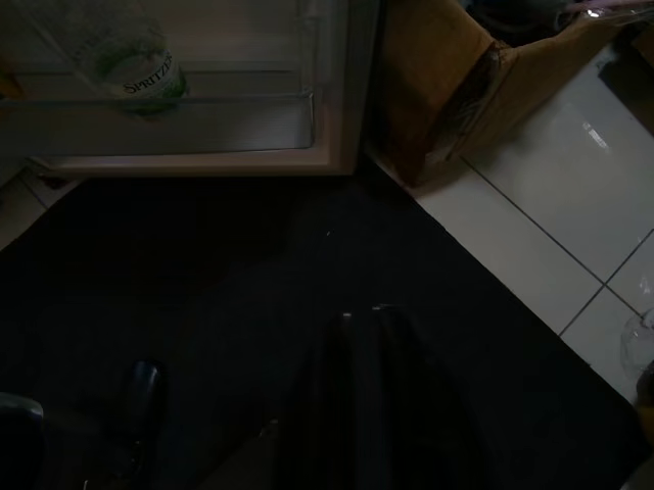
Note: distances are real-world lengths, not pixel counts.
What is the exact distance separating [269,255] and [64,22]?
1.559 feet

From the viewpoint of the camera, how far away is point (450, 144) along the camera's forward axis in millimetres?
558

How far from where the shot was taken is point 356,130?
21.19 inches

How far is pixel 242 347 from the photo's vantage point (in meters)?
0.65

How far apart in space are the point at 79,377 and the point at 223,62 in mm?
543

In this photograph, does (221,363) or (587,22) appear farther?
(221,363)

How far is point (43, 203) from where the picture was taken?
699 millimetres

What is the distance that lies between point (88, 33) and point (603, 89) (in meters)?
0.86

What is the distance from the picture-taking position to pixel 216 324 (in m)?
0.66

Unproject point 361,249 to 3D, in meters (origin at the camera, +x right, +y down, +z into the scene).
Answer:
(0.059, 0.014, 0.685)

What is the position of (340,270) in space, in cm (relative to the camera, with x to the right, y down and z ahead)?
(2.5, 4.7, 67.8)

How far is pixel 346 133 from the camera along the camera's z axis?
0.54m

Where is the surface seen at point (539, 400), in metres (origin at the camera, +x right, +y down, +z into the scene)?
(0.338, 0.252, 0.643)

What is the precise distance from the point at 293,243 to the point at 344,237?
0.09m

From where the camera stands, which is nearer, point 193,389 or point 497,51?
point 497,51

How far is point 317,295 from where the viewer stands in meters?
0.67

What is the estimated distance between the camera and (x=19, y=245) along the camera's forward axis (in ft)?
2.25

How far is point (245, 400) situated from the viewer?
2.080 feet

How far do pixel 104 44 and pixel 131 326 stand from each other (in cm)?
50.9

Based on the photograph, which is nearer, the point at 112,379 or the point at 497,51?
the point at 497,51

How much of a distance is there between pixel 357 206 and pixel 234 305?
0.859 feet
